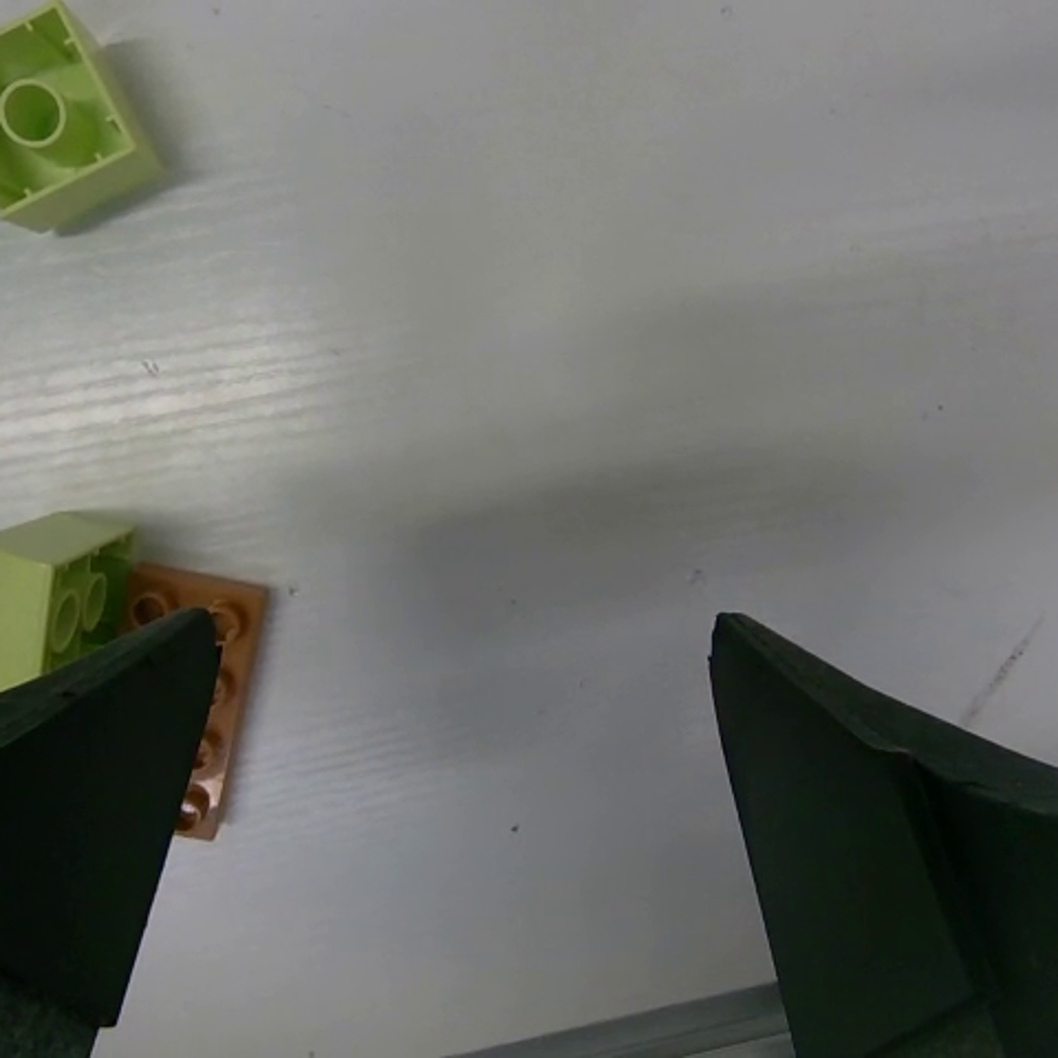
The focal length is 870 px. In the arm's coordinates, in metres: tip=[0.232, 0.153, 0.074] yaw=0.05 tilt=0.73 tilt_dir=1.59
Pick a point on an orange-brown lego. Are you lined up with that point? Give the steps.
Orange-brown lego: at (157, 589)
Going straight down, the gripper lands at: (463, 563)
Gap right in the image ≈ -0.070 m
Gap up in the image ≈ -0.003 m
Image right, in the arm's axes = (cos(yaw), sin(yaw)) = (cos(0.05), sin(0.05)) = (0.999, 0.050)
Image up, in the arm's axes = (-sin(yaw), cos(yaw)) = (-0.050, 0.999)
Move = gap right × image right + gap up × image up = -0.070 × (0.999, 0.050) + (-0.003) × (-0.050, 0.999) = (-0.070, -0.006) m
New position = tip + move = (0.232, 0.153) + (-0.070, -0.006) = (0.162, 0.147) m
Distance to move = √((-0.070)² + (-0.006)²) = 0.070 m
Lined up (within 0.02 m)? 0.070 ≥ 0.02, so no
